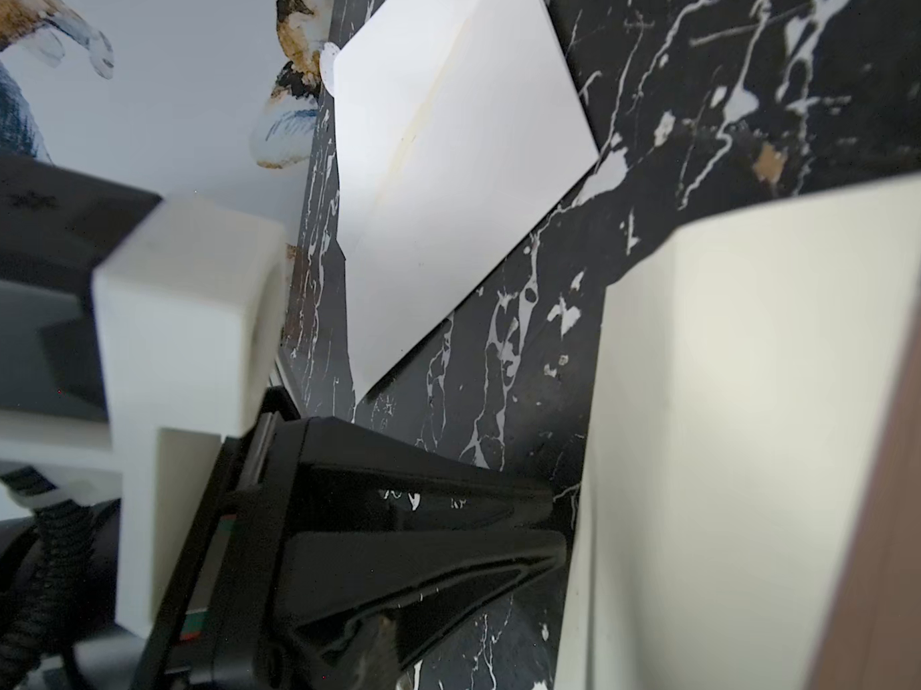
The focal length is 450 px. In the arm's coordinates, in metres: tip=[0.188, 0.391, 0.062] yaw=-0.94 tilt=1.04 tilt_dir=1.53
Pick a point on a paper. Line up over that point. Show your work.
Paper: at (463, 132)
Spot straight below the gripper: (648, 587)
Offset right in the picture ≈ -0.088 m
Offset up in the picture ≈ 0.169 m
Picture right, in the arm's axes = (cos(yaw), sin(yaw)) = (cos(-0.94), sin(-0.94)) = (0.590, -0.808)
Picture up, in the arm's axes = (-sin(yaw), cos(yaw)) = (0.808, 0.590)
Move = offset right × picture right + offset up × picture up = -0.088 × (0.590, -0.808) + 0.169 × (0.808, 0.590) = (0.085, 0.171) m
Goal = tip + move = (0.188, 0.391) + (0.085, 0.171) = (0.273, 0.562) m
Distance to move = √(0.085² + 0.171²) = 0.191 m
Lined up already (within 0.02 m)? 0.191 ≥ 0.02, so no
